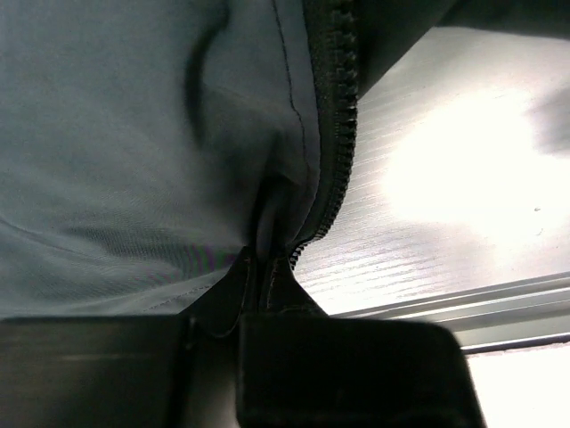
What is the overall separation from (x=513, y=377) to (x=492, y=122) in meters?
0.165

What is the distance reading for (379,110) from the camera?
4.24 inches

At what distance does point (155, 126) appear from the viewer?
112 mm

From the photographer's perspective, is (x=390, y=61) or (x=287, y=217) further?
(x=287, y=217)

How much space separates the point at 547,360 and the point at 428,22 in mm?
191

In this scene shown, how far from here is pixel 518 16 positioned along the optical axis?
90mm

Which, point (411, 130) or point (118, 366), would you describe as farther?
point (411, 130)

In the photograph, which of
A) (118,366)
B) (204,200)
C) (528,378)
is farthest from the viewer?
(528,378)

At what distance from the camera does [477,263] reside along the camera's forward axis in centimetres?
14.7

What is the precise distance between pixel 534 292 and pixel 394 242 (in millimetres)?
75

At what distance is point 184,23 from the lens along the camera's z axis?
91 mm

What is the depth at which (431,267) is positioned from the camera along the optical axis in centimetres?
15.0

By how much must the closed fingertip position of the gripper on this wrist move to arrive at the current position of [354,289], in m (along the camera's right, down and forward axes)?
(0.040, 0.016, 0.010)

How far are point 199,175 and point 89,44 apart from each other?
1.94 inches

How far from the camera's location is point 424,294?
0.160m

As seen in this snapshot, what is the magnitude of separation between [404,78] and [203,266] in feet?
0.335

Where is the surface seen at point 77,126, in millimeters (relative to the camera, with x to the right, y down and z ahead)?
(-66, -30, 114)

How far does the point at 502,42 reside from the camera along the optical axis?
0.094 meters

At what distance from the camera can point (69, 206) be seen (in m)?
0.133

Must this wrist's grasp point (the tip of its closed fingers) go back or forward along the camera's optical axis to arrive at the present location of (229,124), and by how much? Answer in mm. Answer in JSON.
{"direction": "back", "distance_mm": 38}

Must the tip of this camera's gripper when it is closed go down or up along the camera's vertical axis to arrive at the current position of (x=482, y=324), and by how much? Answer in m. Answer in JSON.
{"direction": "down", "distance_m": 0.036}

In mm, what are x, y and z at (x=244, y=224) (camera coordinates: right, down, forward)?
(-13, 3, 134)

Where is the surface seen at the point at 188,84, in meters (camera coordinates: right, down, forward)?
(-0.027, -0.039, 0.103)

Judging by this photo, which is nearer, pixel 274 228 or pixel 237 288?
pixel 237 288

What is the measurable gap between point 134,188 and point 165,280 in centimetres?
4.5

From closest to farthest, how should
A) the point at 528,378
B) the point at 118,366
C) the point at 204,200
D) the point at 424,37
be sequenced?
the point at 118,366, the point at 424,37, the point at 204,200, the point at 528,378

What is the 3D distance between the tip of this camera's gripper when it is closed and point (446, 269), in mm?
78
